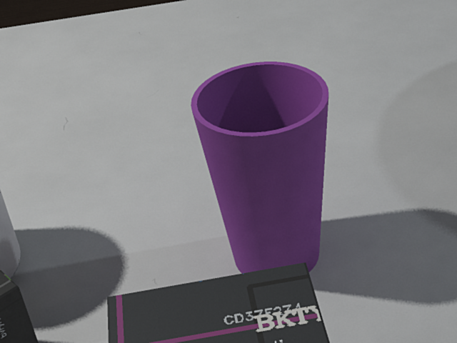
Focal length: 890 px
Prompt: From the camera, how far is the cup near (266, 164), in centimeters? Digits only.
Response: 42.3

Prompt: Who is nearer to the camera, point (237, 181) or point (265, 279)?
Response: point (265, 279)

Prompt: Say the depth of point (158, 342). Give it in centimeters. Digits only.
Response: 27.7

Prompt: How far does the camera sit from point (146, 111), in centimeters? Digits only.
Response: 63.8

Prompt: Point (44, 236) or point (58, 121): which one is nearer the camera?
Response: point (44, 236)

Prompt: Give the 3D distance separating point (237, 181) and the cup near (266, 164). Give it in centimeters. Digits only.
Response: 2.0

